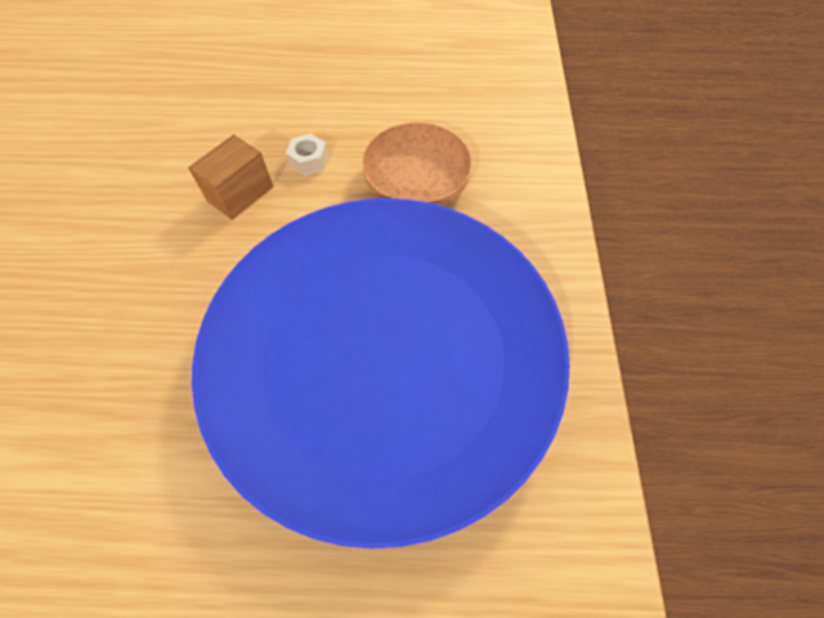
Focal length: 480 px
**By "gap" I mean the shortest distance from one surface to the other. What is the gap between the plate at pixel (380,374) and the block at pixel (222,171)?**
about 6.0 centimeters

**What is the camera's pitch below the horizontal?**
about 61°

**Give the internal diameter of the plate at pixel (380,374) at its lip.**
about 24.7 centimeters

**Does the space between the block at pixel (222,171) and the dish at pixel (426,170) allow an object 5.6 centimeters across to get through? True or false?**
true

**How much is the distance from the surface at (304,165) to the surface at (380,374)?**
about 21.0 centimeters

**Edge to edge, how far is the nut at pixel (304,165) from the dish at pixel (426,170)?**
about 3.9 centimeters

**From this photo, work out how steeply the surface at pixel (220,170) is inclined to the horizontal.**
about 1°

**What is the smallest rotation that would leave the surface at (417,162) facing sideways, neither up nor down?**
about 90°

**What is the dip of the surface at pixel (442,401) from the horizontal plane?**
about 0°

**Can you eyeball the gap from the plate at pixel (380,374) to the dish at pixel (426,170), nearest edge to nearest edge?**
about 0.7 centimeters

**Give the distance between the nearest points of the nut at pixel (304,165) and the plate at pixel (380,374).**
about 7.2 centimeters

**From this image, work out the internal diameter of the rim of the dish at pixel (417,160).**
about 9.3 centimeters

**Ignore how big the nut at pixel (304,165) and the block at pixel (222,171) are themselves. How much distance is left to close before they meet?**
about 2.7 centimeters

